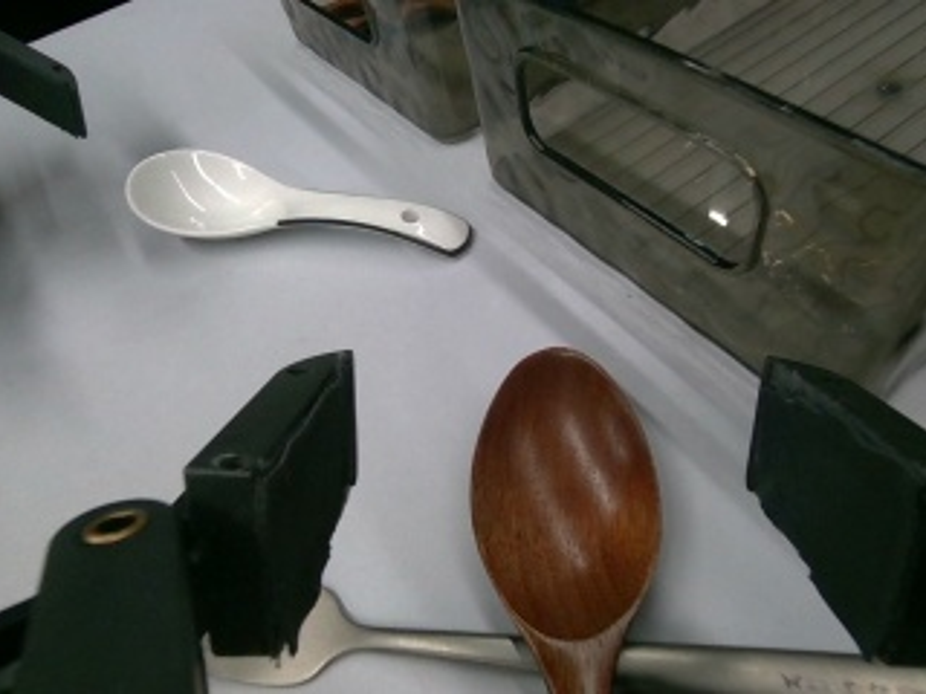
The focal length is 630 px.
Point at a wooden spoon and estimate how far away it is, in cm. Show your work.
Position in the image: (568, 501)
Edge pixels: (473, 520), (661, 520)
Size in pixels = 661 - 473 = 188 px
True size ~ 4.1 cm
Depth = focal length * true size / size in pixels = 630 * 4.1 / 188 = 13.7 cm
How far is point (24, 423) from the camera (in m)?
0.203
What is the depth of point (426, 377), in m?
0.184
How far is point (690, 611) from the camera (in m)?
0.134
